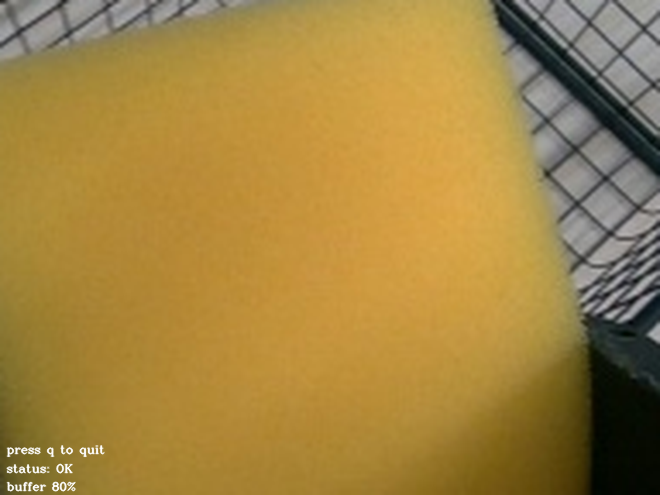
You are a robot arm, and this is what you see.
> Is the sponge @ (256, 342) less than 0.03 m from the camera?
No
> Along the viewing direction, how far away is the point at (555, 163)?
Around 0.250 m
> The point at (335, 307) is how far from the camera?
Around 0.079 m
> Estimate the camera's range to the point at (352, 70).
Around 0.082 m
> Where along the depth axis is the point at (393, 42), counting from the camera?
Around 0.084 m
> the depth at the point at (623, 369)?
Around 0.086 m
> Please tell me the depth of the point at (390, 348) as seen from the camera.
Around 0.080 m
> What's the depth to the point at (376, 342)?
Around 0.080 m
